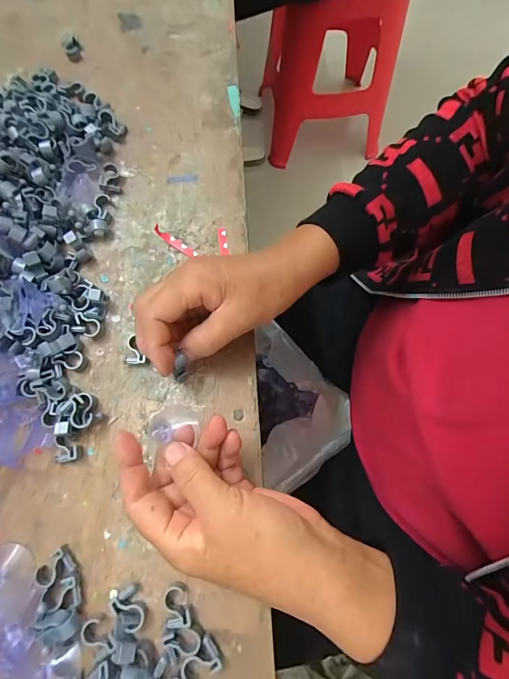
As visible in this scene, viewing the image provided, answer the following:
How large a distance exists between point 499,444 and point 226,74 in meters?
0.42

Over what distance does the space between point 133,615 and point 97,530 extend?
60 millimetres

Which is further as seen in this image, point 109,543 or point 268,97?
point 268,97

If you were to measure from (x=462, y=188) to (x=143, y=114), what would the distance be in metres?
0.31

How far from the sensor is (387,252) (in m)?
0.28

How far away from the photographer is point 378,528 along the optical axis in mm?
419

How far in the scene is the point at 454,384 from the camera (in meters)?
0.25

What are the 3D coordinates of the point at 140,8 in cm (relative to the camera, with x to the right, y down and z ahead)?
(-13.0, -37.8, 40.5)

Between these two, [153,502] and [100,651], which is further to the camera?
[100,651]

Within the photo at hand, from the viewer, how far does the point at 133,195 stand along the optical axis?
1.106 feet

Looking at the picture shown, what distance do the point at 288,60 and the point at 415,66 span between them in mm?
521

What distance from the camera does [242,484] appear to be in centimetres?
24.6

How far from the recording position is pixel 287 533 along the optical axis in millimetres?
181

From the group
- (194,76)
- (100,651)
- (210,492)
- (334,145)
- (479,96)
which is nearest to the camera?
(210,492)

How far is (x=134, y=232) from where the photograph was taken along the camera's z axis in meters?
0.33

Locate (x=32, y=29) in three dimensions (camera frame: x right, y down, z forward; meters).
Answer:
(-0.253, -0.354, 0.405)

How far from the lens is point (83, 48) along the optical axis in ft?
1.27

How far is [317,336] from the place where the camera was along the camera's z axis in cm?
51.1

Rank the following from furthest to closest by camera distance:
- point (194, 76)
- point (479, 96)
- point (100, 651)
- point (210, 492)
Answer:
point (194, 76) → point (479, 96) → point (100, 651) → point (210, 492)

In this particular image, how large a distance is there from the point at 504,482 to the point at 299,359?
0.30 m

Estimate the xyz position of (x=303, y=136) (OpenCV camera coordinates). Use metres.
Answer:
(0.154, -0.640, 1.119)

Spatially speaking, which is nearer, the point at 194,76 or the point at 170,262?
the point at 170,262

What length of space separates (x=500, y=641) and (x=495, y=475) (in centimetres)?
8.7
